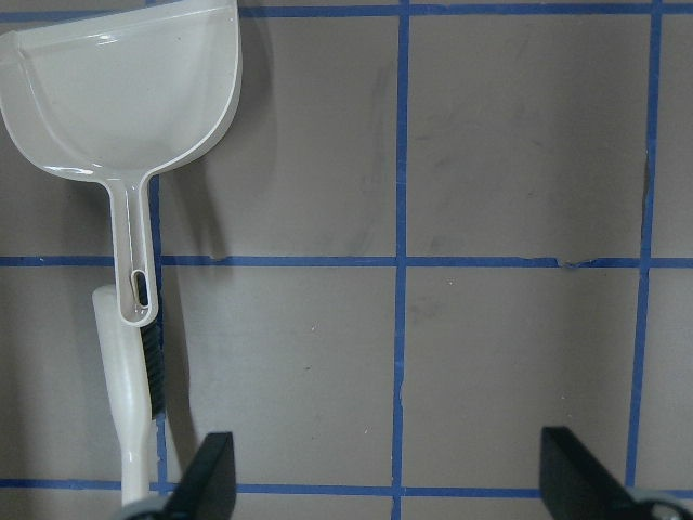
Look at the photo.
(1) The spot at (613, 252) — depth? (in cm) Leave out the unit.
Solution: 48.6
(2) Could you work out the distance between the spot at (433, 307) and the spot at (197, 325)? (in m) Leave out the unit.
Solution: 0.237
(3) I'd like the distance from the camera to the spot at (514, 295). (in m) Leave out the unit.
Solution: 0.493
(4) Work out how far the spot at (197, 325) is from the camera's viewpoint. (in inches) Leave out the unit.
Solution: 19.9
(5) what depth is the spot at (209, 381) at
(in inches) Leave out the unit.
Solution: 20.1
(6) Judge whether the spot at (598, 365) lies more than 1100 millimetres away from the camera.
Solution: no
